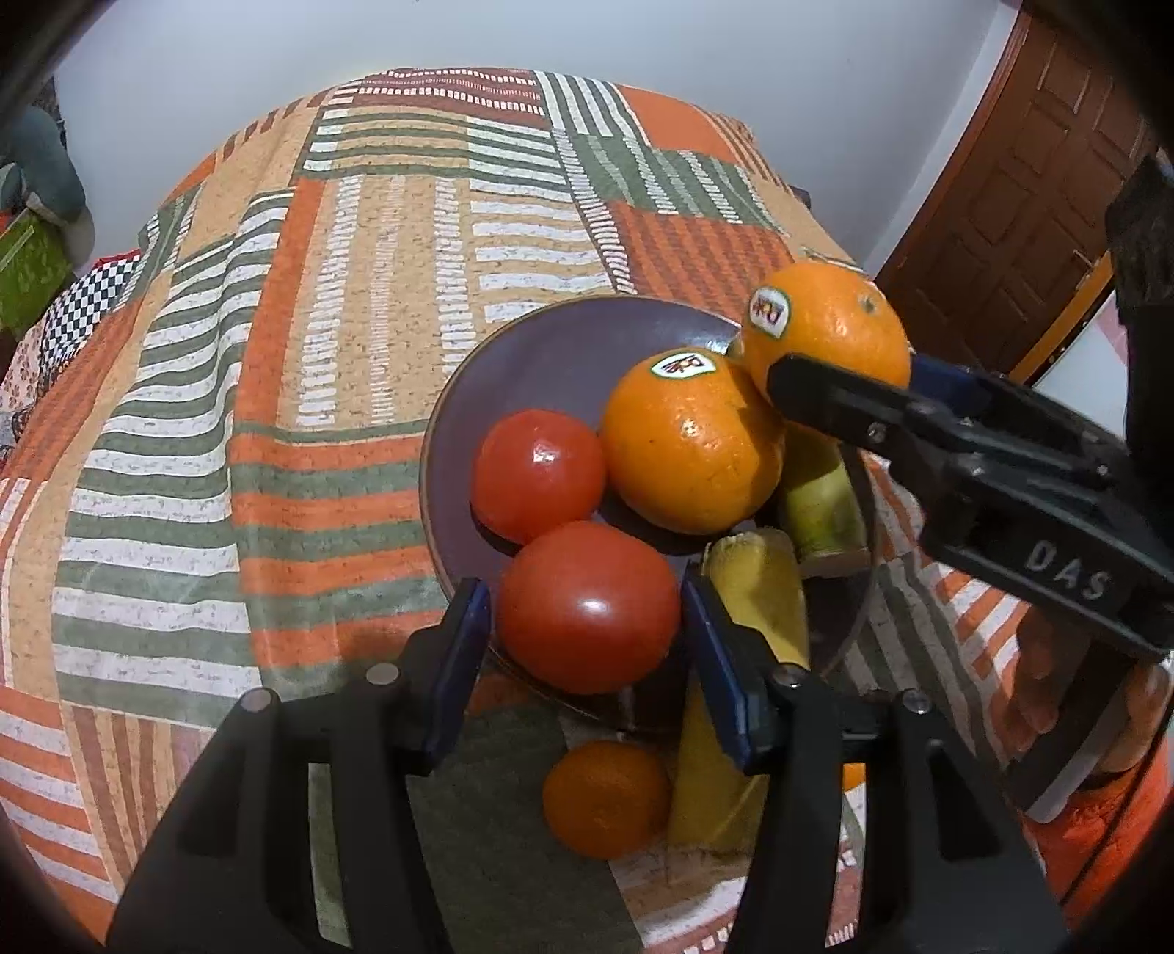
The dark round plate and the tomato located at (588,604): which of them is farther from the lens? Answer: The dark round plate.
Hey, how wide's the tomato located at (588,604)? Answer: Approx. 4.4 cm.
